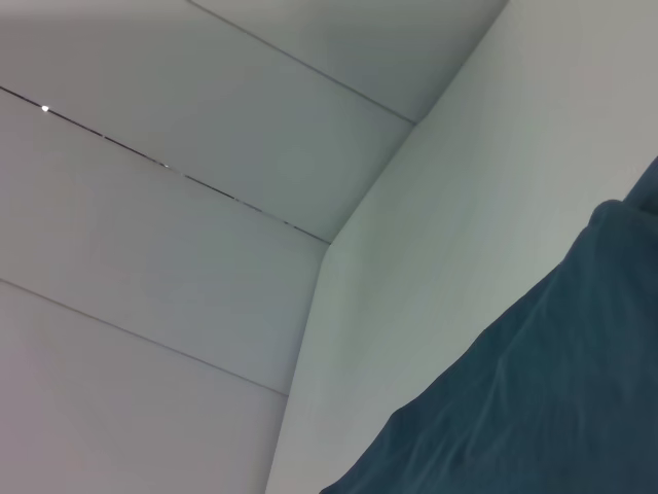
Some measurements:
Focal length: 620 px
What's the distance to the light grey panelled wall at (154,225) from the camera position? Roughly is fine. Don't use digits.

One hundred twenty-two centimetres

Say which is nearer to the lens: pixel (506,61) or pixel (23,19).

Pixel (506,61)

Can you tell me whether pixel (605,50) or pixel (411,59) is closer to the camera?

Pixel (605,50)

